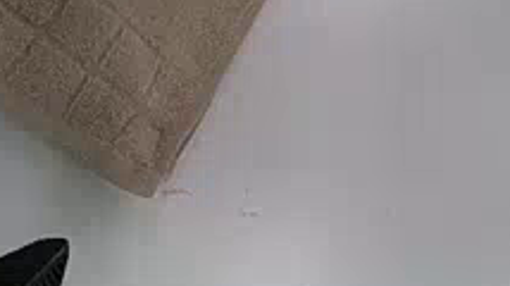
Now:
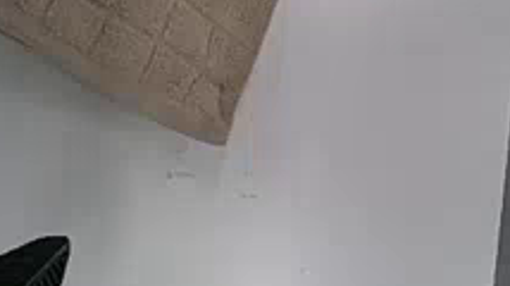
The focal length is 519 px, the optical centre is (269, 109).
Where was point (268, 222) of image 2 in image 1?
[268, 242]
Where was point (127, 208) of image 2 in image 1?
[117, 228]
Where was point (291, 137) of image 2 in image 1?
[294, 150]
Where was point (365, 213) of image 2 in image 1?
[373, 230]
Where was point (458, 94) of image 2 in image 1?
[471, 104]
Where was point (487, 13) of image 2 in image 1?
[501, 19]
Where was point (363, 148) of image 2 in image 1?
[370, 162]
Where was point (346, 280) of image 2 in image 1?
out of view
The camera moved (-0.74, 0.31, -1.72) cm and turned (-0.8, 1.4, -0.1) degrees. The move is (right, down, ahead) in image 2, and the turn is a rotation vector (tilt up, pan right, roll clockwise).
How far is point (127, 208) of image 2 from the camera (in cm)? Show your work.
Same point in image 1: (117, 228)
Lens distortion: small
Corrected for the turn = (117, 228) rotated by (0.8, -1.4, 0.1) degrees = (103, 221)
Disparity in x = 103 - 127 = -24 px
Pixels from centre = 103 - 269 = -166 px
Depth = (focal length * move right - pixels from centre * move ahead) / disparity = (519 * (-0.74) - (-166) * (-1.72)) / (-24) = (-384.06 - 285.52) / (-24) = -669.58 / (-24) = 27.9 cm
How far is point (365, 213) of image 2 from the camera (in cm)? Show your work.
Same point in image 1: (373, 230)
Lens distortion: small
Corrected for the turn = (373, 230) rotated by (0.8, -1.4, 0.1) degrees = (359, 222)
Disparity in y = 222 - 213 = 9 px, too small to triangulate
Estimated depth ≈ 37.4 cm
